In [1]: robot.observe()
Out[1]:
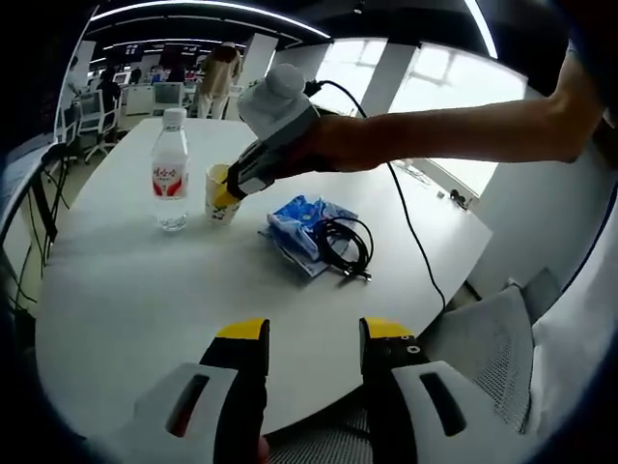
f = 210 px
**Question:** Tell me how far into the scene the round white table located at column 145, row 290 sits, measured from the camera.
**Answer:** approx. 168 mm

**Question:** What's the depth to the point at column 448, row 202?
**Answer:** approx. 1221 mm

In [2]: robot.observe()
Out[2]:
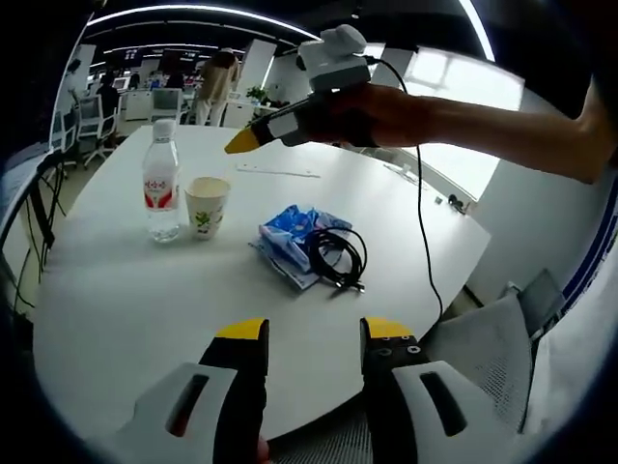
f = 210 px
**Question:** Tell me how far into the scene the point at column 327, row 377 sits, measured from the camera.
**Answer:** approx. 183 mm

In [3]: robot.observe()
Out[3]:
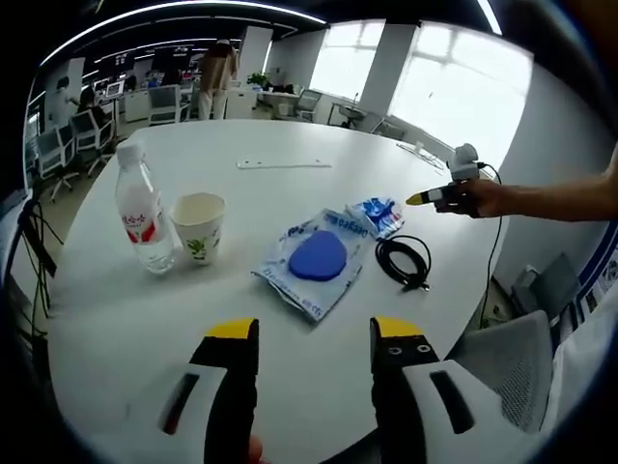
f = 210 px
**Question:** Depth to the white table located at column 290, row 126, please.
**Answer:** approx. 935 mm

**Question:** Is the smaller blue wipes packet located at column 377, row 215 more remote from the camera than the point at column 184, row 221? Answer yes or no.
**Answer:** yes

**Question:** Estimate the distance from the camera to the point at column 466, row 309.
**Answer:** approx. 295 mm

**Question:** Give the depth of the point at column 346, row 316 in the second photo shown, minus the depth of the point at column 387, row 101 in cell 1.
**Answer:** -2200 mm

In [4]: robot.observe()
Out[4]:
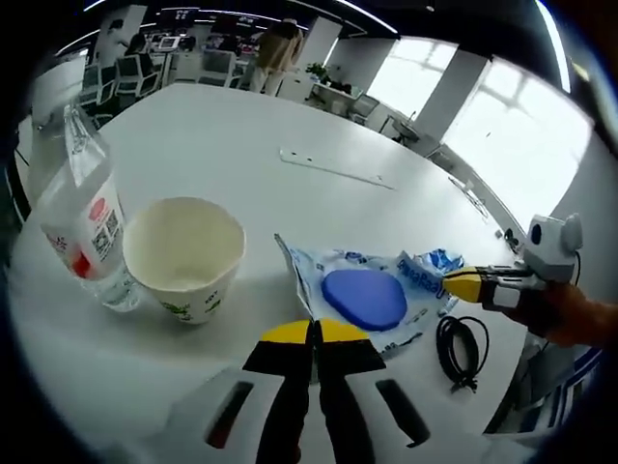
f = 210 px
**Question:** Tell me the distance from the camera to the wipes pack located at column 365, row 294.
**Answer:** approx. 180 mm

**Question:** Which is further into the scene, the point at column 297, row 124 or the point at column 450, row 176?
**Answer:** the point at column 450, row 176

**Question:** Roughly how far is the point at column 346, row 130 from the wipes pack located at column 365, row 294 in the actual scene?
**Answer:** approx. 687 mm

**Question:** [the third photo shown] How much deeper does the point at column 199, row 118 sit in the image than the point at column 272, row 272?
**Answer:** approx. 1727 mm

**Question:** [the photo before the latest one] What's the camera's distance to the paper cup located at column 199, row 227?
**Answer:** approx. 203 mm

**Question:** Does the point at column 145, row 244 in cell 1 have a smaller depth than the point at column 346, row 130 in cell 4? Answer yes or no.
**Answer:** yes

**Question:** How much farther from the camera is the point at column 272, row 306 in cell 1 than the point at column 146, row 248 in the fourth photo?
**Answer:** 133 mm

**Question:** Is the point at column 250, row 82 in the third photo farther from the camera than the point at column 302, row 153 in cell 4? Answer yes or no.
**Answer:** yes

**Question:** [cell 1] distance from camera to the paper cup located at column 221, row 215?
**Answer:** approx. 285 mm

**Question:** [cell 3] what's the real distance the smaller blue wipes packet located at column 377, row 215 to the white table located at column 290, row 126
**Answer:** approx. 765 mm

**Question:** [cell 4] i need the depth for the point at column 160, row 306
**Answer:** approx. 122 mm

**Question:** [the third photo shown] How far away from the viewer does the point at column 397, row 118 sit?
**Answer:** approx. 2371 mm

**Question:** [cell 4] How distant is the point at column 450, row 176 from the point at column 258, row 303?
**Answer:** approx. 1617 mm

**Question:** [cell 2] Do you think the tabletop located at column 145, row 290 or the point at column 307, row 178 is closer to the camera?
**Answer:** the tabletop located at column 145, row 290

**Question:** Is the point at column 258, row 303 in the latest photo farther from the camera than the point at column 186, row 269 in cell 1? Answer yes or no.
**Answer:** no

